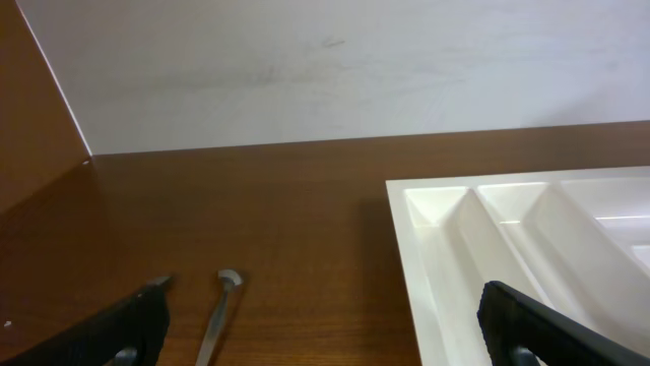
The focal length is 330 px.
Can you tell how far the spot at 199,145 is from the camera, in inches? Approximately 25.0 inches.
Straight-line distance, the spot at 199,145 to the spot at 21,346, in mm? Best guess: 408 millimetres.
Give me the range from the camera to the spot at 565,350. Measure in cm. I'd estimate 6.3 centimetres.
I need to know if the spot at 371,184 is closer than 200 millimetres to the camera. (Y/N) N
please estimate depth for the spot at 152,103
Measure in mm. About 599 millimetres from the camera.
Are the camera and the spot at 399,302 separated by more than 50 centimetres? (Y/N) N
